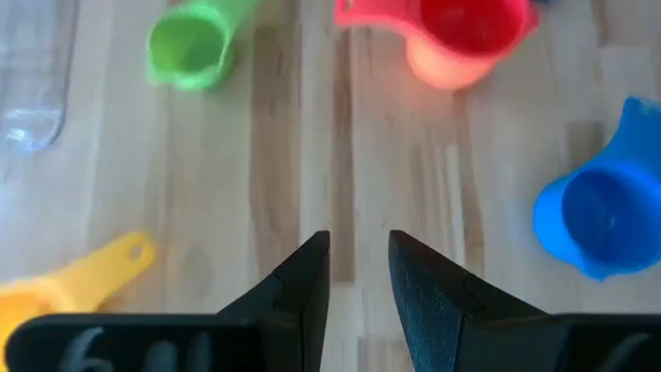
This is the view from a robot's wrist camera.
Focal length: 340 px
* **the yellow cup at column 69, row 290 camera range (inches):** 9.0
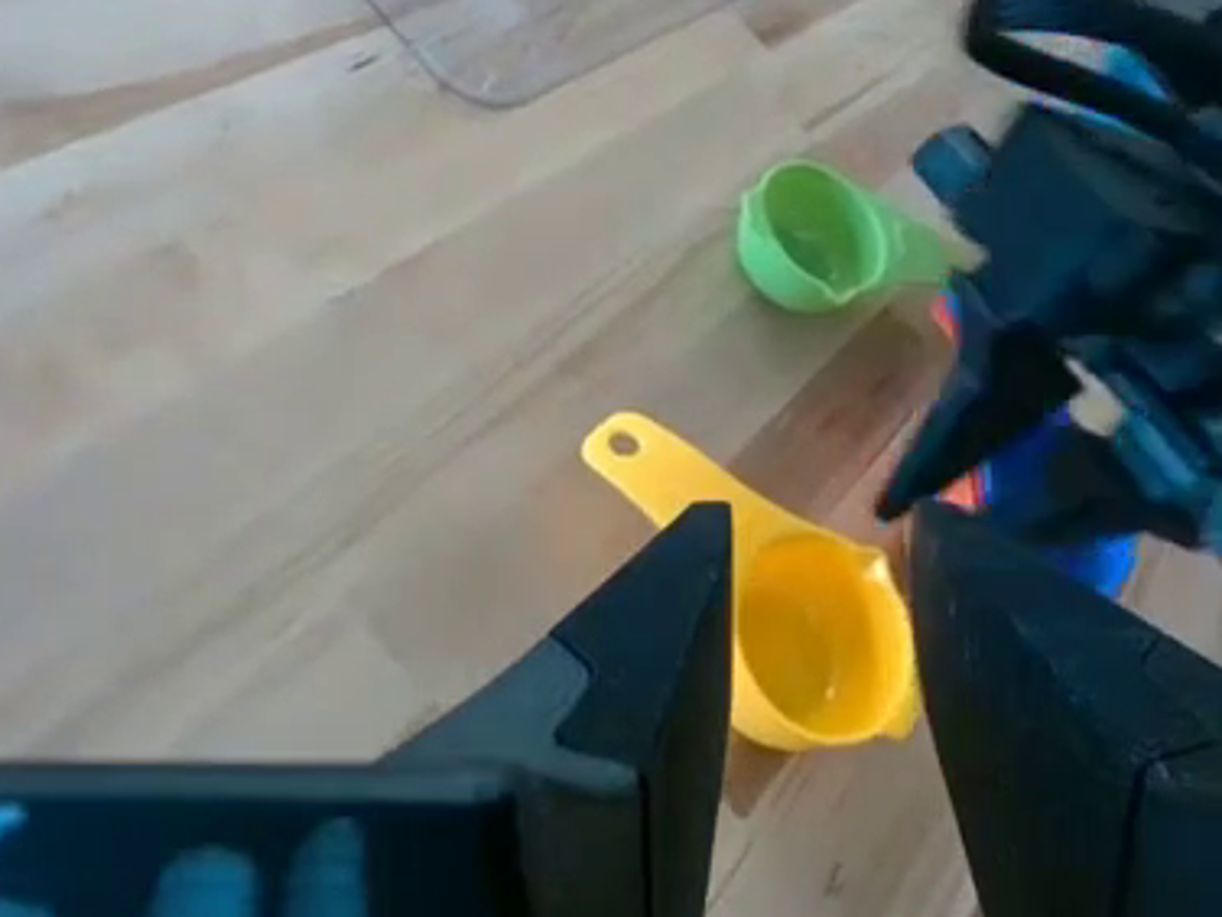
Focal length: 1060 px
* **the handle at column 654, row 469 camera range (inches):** 13.9
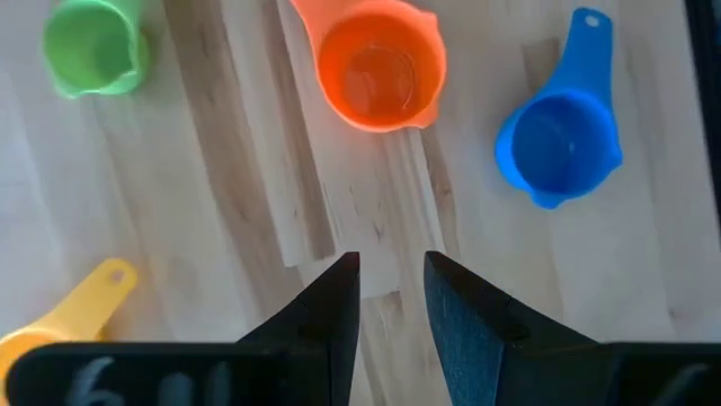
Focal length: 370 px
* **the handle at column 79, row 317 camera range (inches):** 10.4
